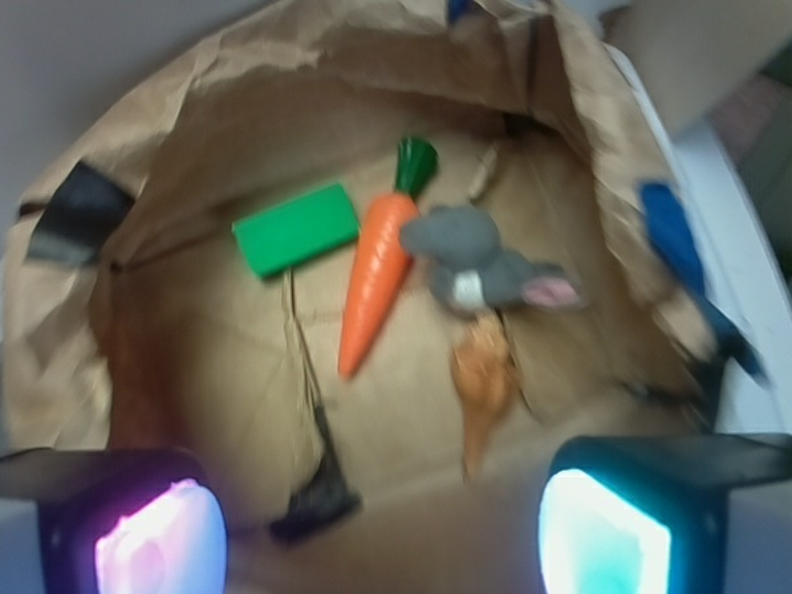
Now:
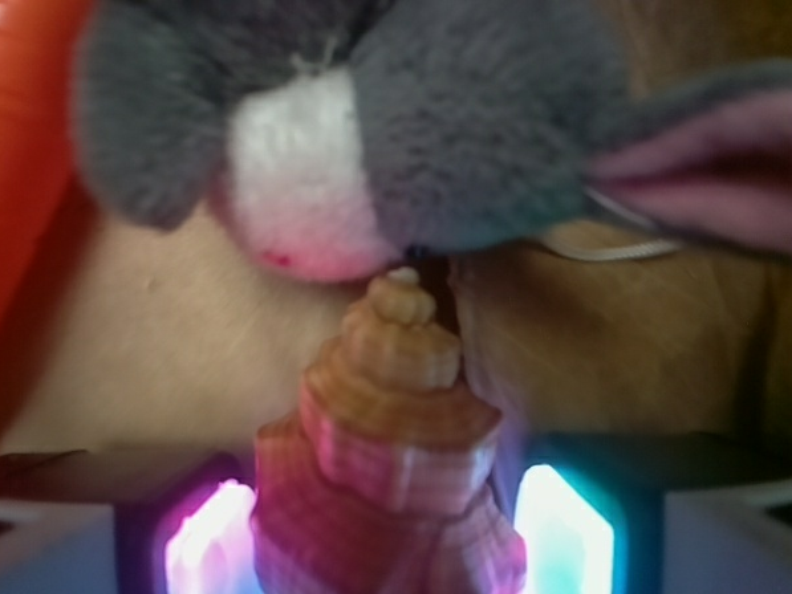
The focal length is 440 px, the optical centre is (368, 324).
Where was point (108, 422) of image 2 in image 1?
[397, 358]
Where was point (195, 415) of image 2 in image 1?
[423, 356]
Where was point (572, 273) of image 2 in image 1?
[541, 313]
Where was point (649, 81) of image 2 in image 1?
[568, 250]
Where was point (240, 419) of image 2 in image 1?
[437, 357]
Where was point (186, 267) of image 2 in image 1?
[421, 311]
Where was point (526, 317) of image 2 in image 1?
[526, 327]
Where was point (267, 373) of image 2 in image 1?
[445, 343]
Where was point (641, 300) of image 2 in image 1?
[566, 322]
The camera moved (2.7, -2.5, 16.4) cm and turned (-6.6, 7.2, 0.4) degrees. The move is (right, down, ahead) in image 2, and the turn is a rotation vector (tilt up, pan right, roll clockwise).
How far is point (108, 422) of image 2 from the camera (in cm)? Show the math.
Match in image 1: (397, 358)
Lens distortion: too large to triangulate
Depth by eye ≈ 6.8 cm
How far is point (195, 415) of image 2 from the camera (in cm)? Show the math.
Match in image 1: (423, 356)
Lens distortion: small
Without the rotation = (423, 356) rotated by (6.6, -7.2, -0.4) degrees = (367, 305)
Disparity in x = 367 − 195 = 172 px
Pixels from centre = 367 − 368 = -1 px
Depth = (focal length × move right − pixels from centre × move ahead) ÷ disparity = (440 × 2.7 − (-1) × 16.4) ÷ 172 = (1188 − (-16.4)) ÷ 172 = 1204.4 ÷ 172 = 7.0 cm
